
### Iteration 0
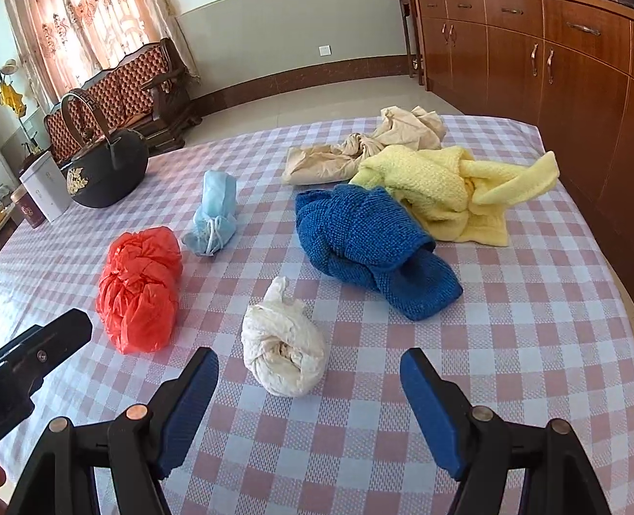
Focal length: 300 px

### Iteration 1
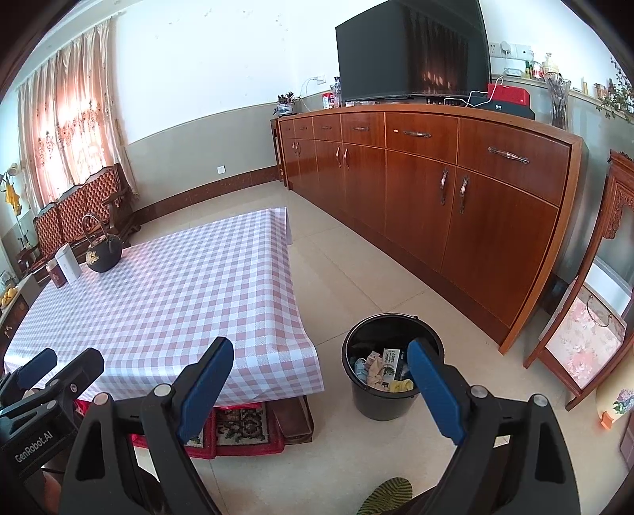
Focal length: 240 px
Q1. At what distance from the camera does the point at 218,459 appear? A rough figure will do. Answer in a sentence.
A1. Along the camera's viewing axis, the point at 218,459 is 20in out.

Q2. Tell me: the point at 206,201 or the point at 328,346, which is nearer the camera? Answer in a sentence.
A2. In this photo, of the point at 206,201 and the point at 328,346, the one closer to the camera is the point at 328,346.

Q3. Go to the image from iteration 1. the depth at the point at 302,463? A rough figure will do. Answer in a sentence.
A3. Looking through the camera, the point at 302,463 is about 20in away.

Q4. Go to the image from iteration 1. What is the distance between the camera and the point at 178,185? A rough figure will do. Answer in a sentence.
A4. From the lens, the point at 178,185 is about 92in away.

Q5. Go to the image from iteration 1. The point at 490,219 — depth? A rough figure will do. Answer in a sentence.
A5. The camera is separated from the point at 490,219 by 24in.

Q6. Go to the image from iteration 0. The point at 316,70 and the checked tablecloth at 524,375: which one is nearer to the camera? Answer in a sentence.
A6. Between the checked tablecloth at 524,375 and the point at 316,70, the nearer to the camera turns out to be the checked tablecloth at 524,375.

